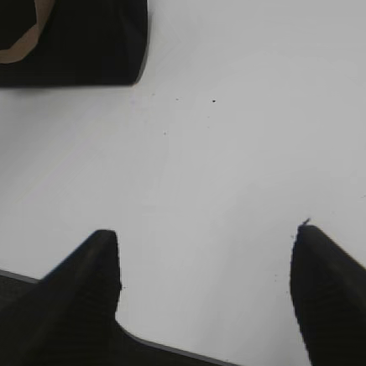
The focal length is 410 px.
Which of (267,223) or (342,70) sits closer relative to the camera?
(267,223)

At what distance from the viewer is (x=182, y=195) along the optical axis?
383 mm

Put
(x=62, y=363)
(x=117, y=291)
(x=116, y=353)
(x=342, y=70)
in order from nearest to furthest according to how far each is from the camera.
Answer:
(x=62, y=363), (x=117, y=291), (x=116, y=353), (x=342, y=70)

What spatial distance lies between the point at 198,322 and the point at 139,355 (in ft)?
0.163

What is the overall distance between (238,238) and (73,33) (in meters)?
0.280

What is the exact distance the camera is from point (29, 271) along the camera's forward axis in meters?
0.356

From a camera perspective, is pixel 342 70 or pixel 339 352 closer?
pixel 339 352

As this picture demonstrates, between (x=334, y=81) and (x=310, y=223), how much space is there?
182 mm

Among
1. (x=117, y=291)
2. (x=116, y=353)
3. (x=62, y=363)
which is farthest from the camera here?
(x=116, y=353)

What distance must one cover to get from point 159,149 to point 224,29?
19.5cm

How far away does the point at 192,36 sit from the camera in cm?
50.3

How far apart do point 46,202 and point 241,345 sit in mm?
214

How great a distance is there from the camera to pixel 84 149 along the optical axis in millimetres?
422

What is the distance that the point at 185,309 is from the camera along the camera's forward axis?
0.327 meters

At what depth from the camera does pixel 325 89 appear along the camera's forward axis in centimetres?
44.0

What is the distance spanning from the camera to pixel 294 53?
1.555 feet

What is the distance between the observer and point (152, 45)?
1.640ft

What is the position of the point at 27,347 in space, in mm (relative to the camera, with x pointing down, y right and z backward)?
(26, -25, -68)

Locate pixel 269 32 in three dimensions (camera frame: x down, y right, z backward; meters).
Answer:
(-0.185, 0.106, -0.498)

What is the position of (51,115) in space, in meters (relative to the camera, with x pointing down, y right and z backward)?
(-0.072, -0.139, -0.449)

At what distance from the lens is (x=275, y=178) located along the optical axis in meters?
0.384

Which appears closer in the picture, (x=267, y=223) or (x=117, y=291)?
(x=117, y=291)

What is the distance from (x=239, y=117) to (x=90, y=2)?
0.632 ft
